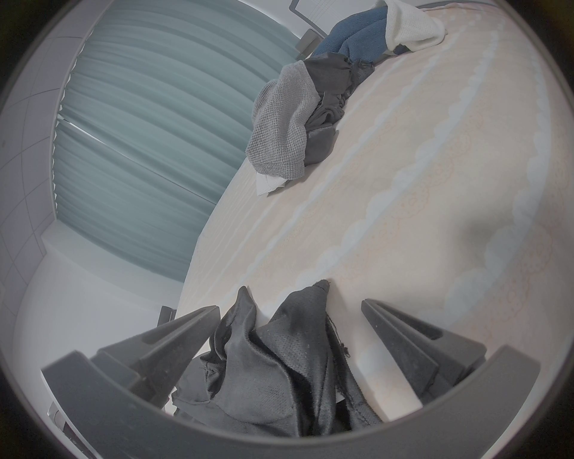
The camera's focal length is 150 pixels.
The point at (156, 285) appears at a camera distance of 1795 mm.
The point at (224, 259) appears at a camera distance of 358 mm.
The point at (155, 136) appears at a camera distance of 949 mm.
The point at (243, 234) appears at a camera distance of 313 mm.
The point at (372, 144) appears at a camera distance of 132 mm.
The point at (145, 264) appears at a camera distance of 1782 mm.
